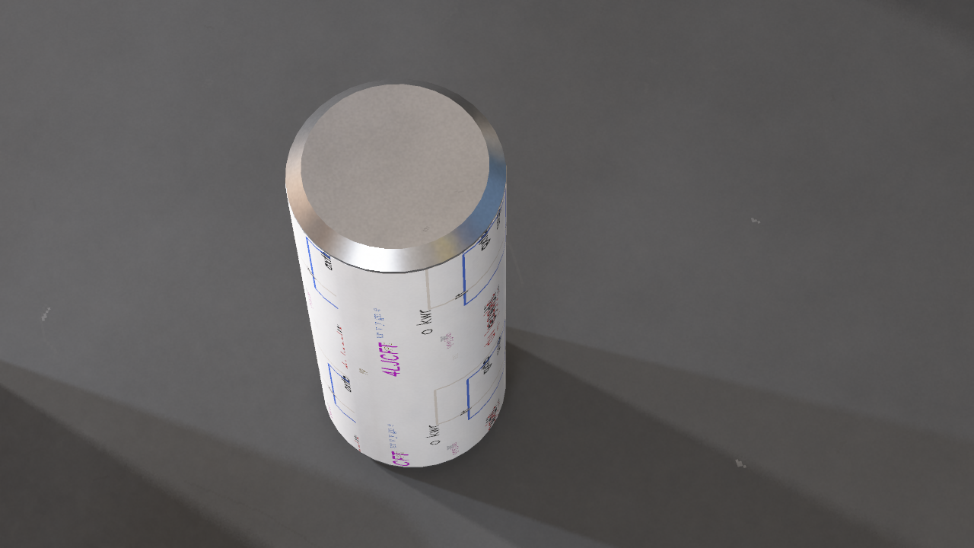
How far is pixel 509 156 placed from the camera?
2.212ft

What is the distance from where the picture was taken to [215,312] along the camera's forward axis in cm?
65.1

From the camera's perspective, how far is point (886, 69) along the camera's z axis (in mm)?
687

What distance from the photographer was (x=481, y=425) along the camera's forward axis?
618 millimetres

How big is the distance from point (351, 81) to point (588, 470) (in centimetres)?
14.9

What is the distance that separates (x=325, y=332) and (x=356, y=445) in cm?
6.9

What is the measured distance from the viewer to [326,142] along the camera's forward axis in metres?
0.522

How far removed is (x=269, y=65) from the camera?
689 mm

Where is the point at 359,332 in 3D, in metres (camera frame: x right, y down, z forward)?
(-0.032, 0.015, 0.547)

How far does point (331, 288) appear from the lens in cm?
53.2

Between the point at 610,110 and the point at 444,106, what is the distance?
162 millimetres

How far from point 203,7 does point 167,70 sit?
0.025m

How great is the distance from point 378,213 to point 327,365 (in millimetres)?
84

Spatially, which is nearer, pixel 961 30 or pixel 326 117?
pixel 326 117

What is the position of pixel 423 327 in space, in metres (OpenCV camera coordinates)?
(-0.016, 0.013, 0.540)

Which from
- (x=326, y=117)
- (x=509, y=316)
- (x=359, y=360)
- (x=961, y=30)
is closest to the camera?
(x=326, y=117)

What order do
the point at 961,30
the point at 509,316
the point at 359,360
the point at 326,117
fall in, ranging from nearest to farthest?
the point at 326,117
the point at 359,360
the point at 509,316
the point at 961,30

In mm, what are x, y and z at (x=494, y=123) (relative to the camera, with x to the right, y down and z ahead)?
(2, -47, 679)

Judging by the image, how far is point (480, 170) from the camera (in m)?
0.519

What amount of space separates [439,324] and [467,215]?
3.9 centimetres

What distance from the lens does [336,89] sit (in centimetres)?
68.5

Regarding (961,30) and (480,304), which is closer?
(480,304)
